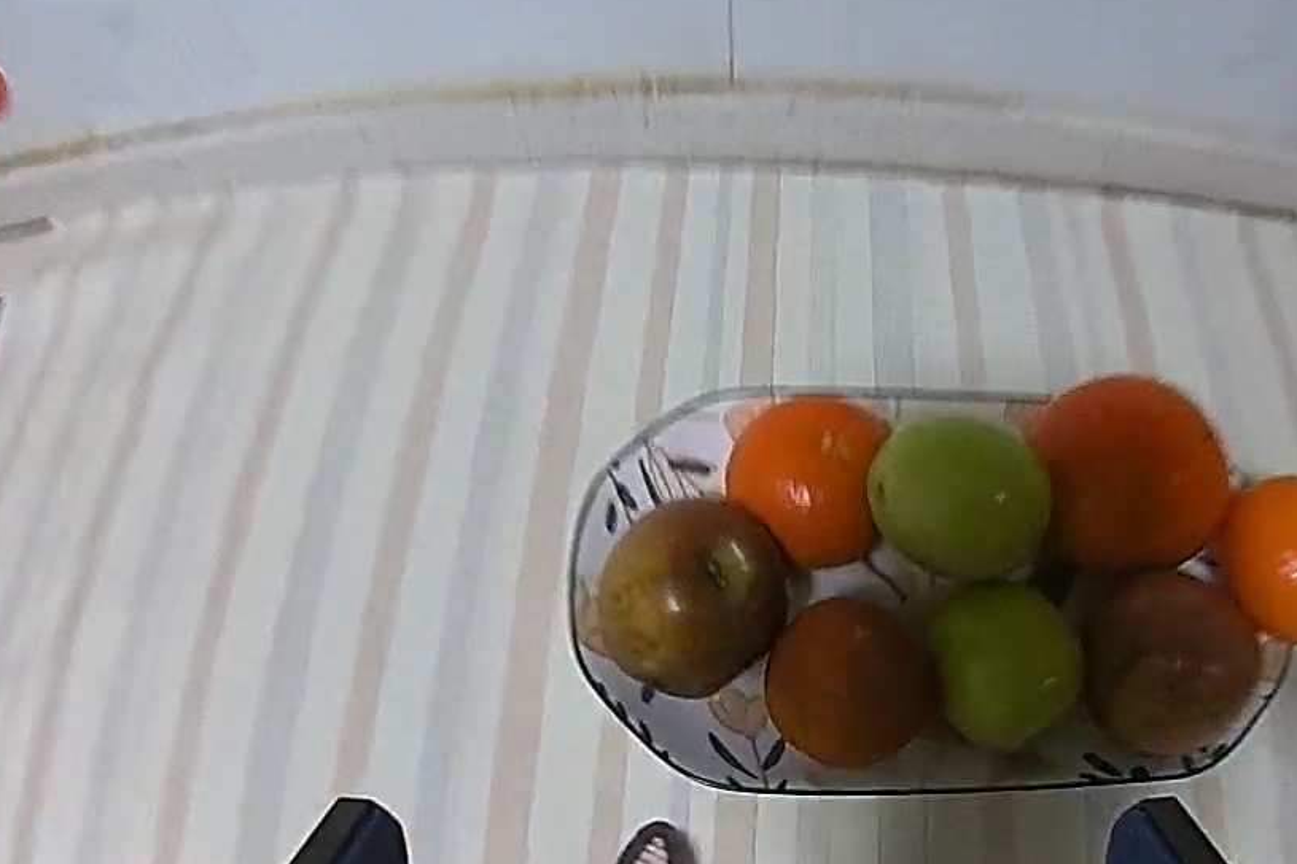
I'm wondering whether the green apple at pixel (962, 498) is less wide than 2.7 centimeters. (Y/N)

N.

